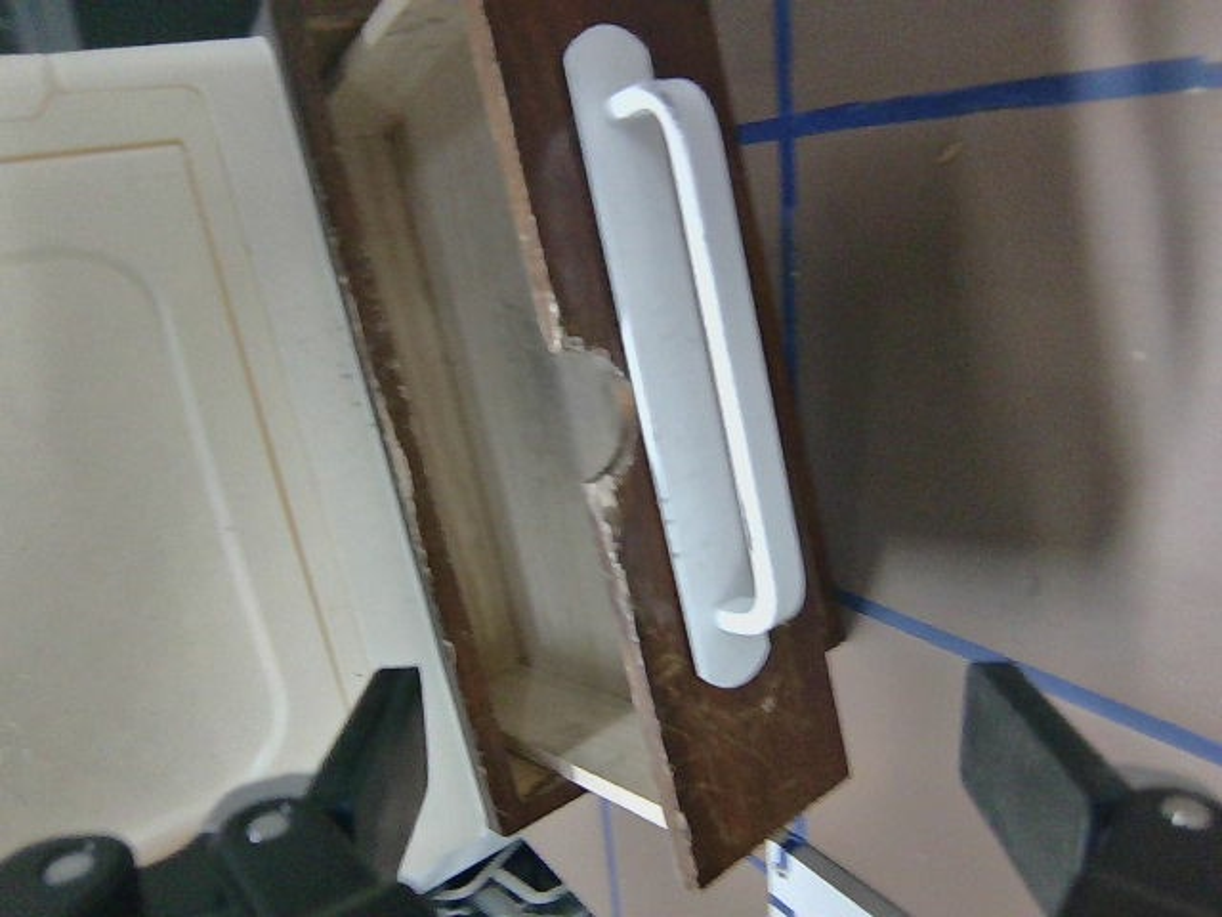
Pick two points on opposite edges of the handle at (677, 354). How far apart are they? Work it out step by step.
True size ≈ 3.9 cm
Edges: (629, 365), (760, 337)
Size in pixels = √((760 - 629)² + (365 - 337)²) = 134 px
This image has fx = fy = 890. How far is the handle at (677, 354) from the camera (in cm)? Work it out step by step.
Depth = focal length · true size / size in pixels = 890 · 3.9 / 134 = 25.9 cm
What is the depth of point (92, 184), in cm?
32.9
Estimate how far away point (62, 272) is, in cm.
32.3
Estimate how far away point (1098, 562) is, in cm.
35.0
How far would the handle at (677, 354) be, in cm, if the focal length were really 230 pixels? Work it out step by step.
Depth = focal length · true size / size in pixels = 230 · 3.9 / 134 = 6.7 cm
